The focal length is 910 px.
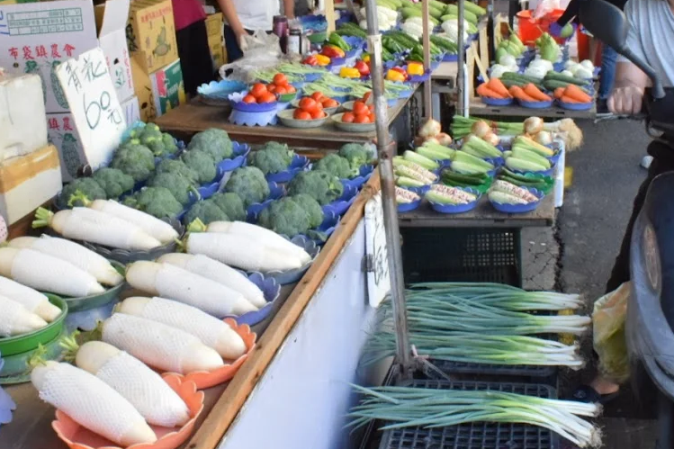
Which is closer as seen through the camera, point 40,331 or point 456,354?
point 40,331

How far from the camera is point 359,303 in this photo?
3.34 m

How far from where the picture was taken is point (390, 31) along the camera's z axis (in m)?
6.86

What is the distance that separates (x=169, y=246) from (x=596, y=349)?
5.37 feet

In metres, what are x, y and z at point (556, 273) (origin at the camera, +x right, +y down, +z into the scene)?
(1.22, 0.27, 5.01)

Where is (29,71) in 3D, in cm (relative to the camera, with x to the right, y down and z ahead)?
(-128, -64, 376)

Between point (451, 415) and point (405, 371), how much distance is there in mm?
354

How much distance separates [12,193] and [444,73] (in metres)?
3.69

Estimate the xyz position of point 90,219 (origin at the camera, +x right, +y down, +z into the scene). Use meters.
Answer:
(-0.75, -0.02, 2.75)

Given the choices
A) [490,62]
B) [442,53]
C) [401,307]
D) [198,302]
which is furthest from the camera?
[490,62]

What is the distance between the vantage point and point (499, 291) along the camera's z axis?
3.55m

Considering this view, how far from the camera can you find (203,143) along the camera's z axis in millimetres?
3564

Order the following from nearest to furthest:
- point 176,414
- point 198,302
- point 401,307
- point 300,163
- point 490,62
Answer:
point 176,414 → point 198,302 → point 401,307 → point 300,163 → point 490,62

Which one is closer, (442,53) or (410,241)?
(410,241)

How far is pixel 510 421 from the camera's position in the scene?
9.09 ft

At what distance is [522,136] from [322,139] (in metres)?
1.19

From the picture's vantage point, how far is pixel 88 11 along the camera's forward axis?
3.55m

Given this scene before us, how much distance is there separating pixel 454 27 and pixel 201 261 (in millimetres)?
5152

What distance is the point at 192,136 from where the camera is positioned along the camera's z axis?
4.30 m

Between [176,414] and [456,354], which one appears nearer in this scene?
[176,414]

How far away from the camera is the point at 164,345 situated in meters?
2.16

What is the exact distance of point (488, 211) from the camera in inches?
153

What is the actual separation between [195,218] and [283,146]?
842 millimetres
